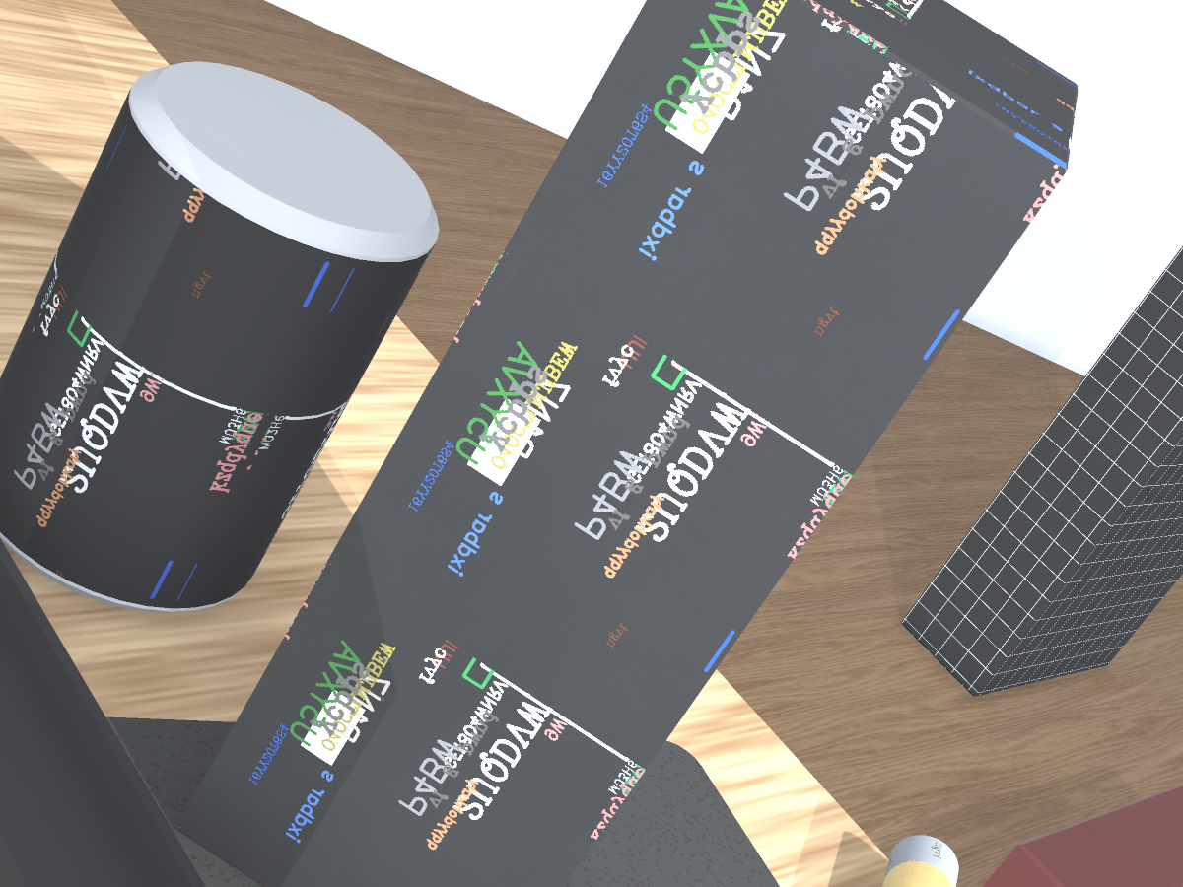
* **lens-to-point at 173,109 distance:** 41 centimeters
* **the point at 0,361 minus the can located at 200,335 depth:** 10 centimeters
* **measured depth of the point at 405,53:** 376 centimeters
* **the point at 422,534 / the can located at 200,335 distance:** 8 centimeters
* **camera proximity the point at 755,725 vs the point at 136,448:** the point at 136,448
